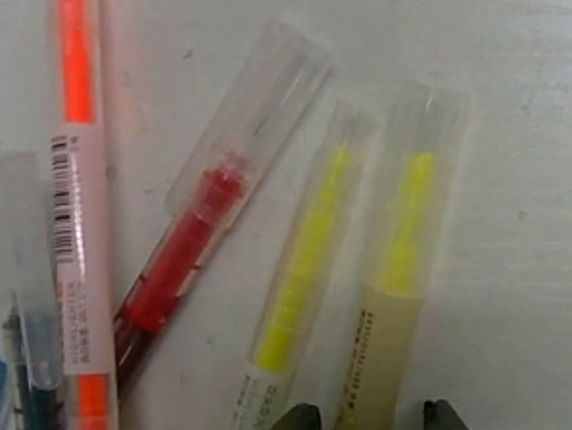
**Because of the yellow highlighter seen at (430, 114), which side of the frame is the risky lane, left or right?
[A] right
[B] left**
[A] right

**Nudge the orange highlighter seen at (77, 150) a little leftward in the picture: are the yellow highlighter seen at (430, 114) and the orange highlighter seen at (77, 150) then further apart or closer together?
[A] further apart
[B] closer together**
[A] further apart

